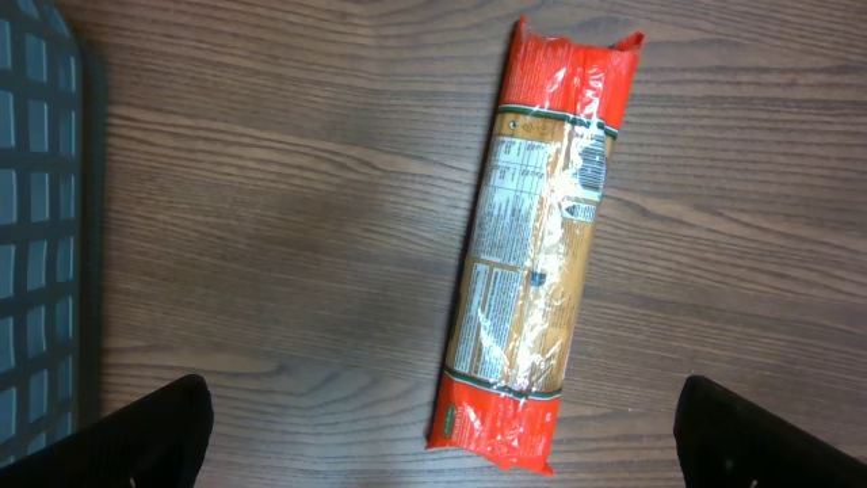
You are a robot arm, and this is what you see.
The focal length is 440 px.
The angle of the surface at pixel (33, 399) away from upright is 11°.
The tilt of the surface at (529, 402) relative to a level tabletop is 8°.
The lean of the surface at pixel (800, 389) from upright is 90°.
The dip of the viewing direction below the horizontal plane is 84°.
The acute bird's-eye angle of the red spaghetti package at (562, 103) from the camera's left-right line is 79°.
